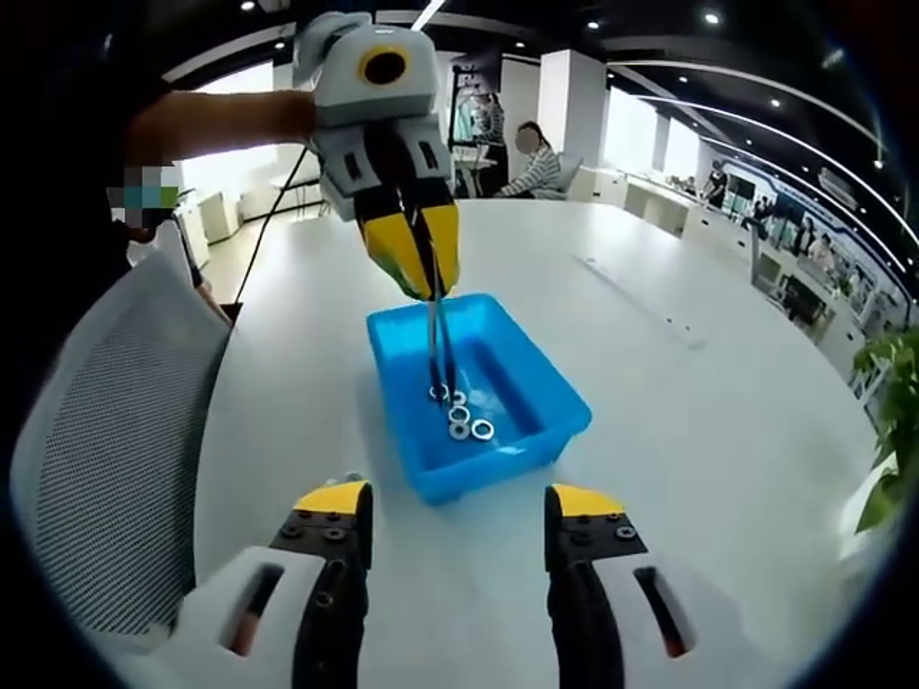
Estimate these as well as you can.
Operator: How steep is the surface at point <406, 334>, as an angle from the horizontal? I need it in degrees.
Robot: ~84°.
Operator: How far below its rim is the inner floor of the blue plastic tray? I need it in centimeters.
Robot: ~5.1 cm.
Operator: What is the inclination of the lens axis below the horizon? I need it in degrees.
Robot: ~39°.
